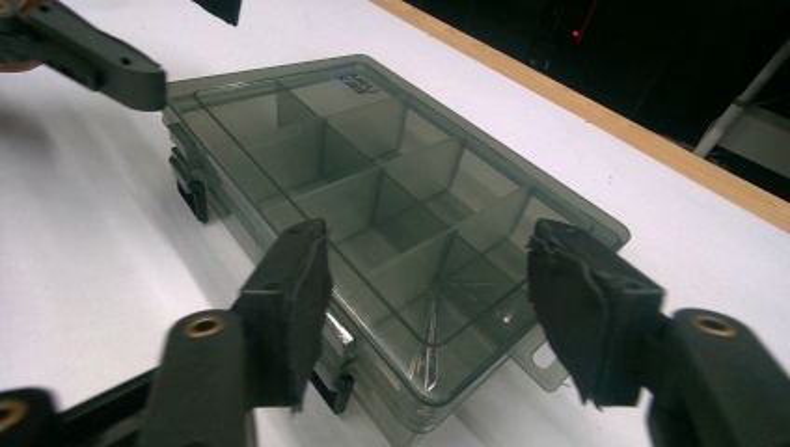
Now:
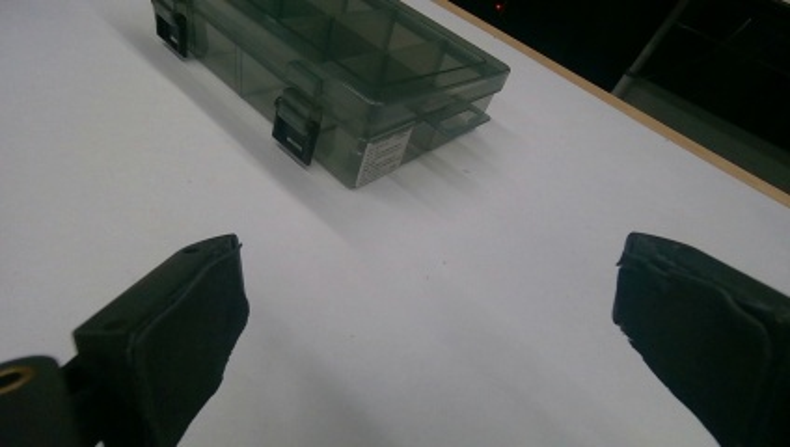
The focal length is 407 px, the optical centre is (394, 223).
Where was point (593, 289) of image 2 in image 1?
out of view
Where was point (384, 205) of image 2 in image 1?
out of view
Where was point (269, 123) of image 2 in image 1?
hidden
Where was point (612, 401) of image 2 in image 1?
out of view
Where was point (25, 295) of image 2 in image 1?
out of view
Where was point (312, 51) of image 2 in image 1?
[343, 277]
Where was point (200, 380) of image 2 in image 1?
on the gripper
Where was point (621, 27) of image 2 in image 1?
[726, 49]
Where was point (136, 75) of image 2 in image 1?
[145, 259]
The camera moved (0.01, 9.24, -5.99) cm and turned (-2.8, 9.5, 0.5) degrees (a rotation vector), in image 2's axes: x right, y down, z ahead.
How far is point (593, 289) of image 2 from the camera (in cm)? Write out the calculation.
Same point in image 1: out of view, so can't triangulate
Depth by eye ≈ 20.7 cm
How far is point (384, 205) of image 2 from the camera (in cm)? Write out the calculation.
Same point in image 1: out of view, so can't triangulate
Depth by eye ≈ 20.7 cm
